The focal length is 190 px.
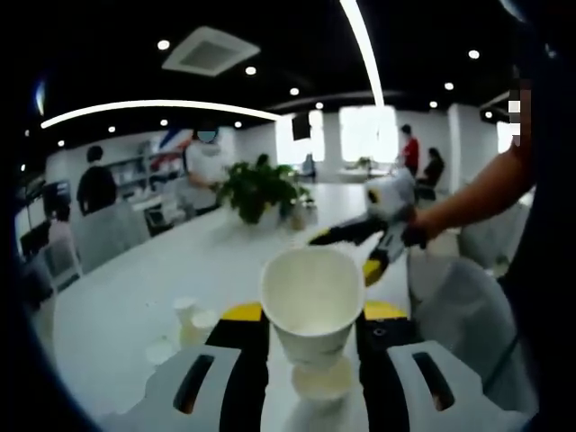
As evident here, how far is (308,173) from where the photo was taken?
2.334 m

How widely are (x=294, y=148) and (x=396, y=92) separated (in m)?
3.436

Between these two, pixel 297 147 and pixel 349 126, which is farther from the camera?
pixel 297 147

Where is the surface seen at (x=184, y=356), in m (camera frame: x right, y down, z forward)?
(-0.049, 0.054, 0.050)

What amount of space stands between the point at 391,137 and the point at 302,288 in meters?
5.380

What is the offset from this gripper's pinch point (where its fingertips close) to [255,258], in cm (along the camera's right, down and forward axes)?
(-16.7, 7.2, 48.0)

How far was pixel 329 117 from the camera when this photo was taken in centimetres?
495.3

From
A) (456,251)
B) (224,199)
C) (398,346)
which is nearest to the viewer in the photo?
(398,346)

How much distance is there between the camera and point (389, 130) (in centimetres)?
439.6

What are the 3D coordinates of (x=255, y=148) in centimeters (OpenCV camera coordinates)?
(-180.6, -252.2, 618.8)

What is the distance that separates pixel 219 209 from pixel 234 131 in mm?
5814

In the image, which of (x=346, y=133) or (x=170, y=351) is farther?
(x=346, y=133)

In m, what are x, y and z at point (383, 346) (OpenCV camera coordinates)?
(0.031, 0.051, 0.061)

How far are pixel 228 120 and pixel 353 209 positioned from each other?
6.072 metres

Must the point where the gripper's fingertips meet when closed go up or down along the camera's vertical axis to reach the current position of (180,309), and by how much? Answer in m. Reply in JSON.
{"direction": "down", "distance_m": 0.107}

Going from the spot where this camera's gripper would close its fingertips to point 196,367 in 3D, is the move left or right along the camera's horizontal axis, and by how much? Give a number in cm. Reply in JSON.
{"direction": "left", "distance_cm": 3.9}

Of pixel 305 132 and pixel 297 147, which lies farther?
pixel 297 147

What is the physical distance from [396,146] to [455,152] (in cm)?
165.5

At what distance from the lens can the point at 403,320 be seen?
2.94 inches

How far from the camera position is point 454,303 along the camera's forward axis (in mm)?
237

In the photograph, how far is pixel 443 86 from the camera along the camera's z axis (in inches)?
102.71

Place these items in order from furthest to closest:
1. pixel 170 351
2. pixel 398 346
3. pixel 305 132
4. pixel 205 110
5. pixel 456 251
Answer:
pixel 205 110 → pixel 305 132 → pixel 456 251 → pixel 170 351 → pixel 398 346

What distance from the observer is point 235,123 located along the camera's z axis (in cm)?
567.4

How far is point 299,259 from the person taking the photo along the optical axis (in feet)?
0.357

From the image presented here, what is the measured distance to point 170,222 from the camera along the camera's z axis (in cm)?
213.5

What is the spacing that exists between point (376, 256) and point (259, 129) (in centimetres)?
672.1

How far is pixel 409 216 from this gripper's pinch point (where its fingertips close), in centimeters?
24.5
